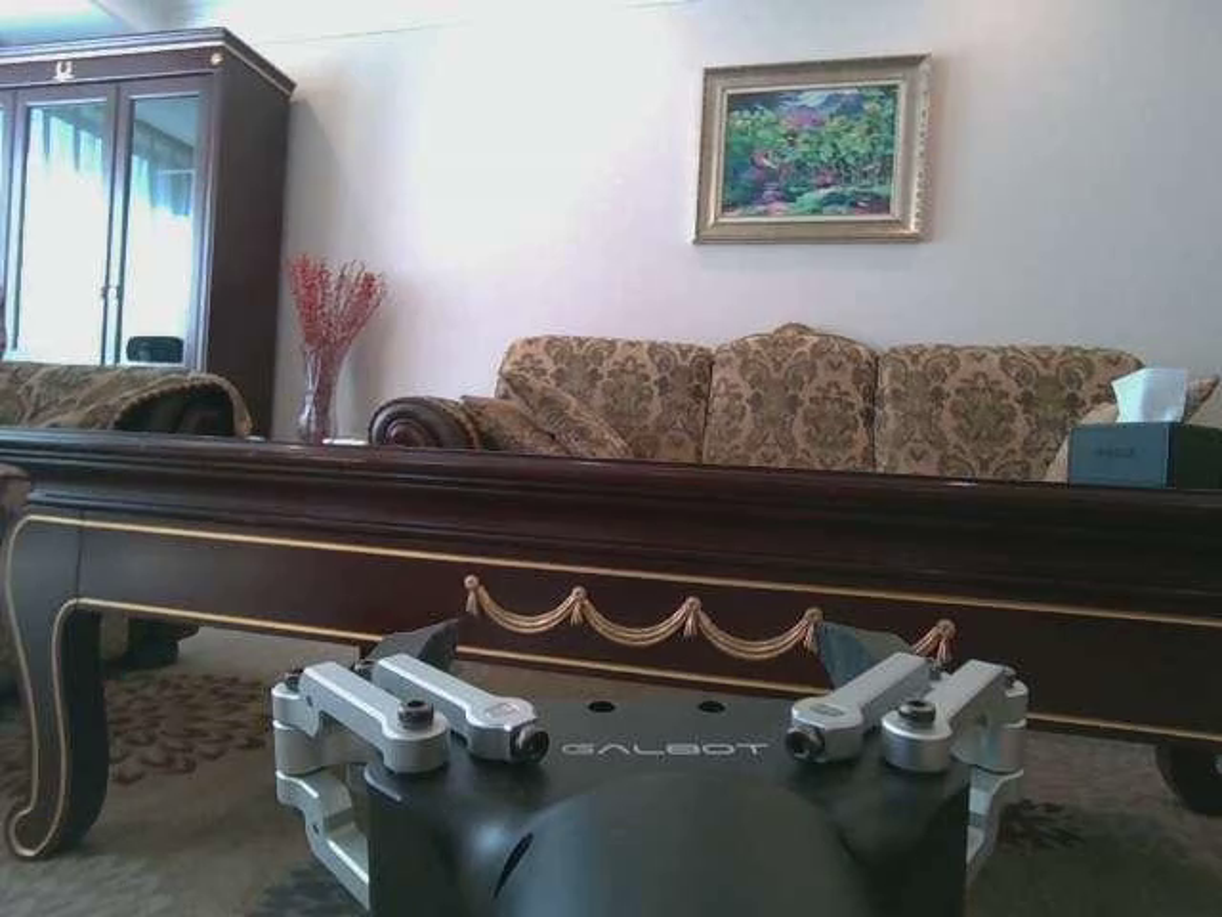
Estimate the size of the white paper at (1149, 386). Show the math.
Physical size ~ 6.9 cm
Endpoints: (1149, 367), (1149, 421)
Apparent size = 421 - 367 = 54 px
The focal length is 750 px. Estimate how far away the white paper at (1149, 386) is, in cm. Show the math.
Distance from the camera = focal length * physical size / apparent size = 750 * 6.9 / 54 = 95.8 cm
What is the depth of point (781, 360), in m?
2.384
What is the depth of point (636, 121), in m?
2.793
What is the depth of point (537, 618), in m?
0.705
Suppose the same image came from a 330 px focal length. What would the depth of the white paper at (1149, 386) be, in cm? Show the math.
Distance from the camera = focal length * physical size / apparent size = 330 * 6.9 / 54 = 42.2 cm
